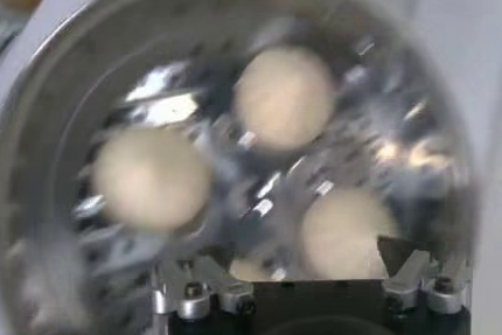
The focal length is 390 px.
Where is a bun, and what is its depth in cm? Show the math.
Pixel: (346, 232)
Edges: (301, 233), (392, 233)
Size in pixels = 392 - 301 = 91 px
Actual size ≈ 6.9 cm
Distance = focal length * actual size / size in pixels = 390 * 6.9 / 91 = 29.6 cm
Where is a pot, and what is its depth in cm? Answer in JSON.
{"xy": [39, 118], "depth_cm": 22.7}
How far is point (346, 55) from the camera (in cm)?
32.0
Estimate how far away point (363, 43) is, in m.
0.301
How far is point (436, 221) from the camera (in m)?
0.288
